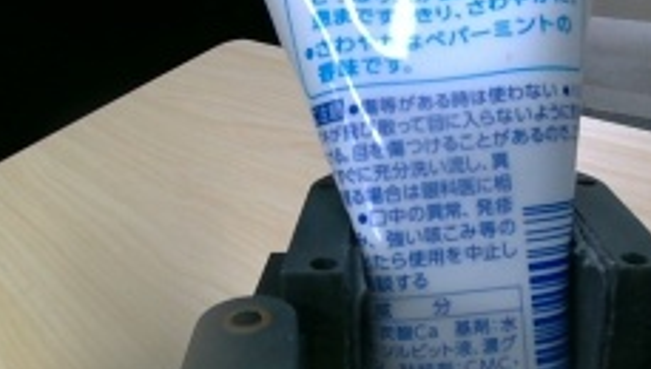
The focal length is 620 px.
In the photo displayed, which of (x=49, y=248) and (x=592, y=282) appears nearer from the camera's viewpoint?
(x=592, y=282)

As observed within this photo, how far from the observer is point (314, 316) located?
7.7 cm

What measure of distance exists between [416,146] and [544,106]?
1.8cm

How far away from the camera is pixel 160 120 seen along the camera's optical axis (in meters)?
0.54

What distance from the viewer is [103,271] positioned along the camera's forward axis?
385mm

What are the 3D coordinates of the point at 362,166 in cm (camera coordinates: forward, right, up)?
(8.4, 0.5, 0.3)

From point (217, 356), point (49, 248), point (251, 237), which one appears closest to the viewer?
point (217, 356)

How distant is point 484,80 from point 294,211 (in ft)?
1.01

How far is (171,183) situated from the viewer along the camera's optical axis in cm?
45.0

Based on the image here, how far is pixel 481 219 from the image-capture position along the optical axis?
0.08 meters

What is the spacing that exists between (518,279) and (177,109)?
49.7 centimetres

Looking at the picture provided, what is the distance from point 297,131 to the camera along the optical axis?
18.23 inches

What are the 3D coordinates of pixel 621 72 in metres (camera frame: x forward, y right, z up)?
(1.399, 0.705, 0.269)

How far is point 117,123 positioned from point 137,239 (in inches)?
7.22

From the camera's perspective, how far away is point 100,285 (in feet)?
1.23

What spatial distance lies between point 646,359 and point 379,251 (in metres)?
0.04

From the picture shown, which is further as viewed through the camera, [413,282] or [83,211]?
[83,211]

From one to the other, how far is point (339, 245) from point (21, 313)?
344mm

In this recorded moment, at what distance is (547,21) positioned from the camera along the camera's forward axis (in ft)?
0.25

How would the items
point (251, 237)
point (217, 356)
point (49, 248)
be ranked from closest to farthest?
point (217, 356)
point (251, 237)
point (49, 248)

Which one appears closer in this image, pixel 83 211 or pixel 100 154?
pixel 83 211

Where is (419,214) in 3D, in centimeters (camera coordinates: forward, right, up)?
(8.2, 1.3, -0.4)

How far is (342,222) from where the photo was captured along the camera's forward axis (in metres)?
0.09
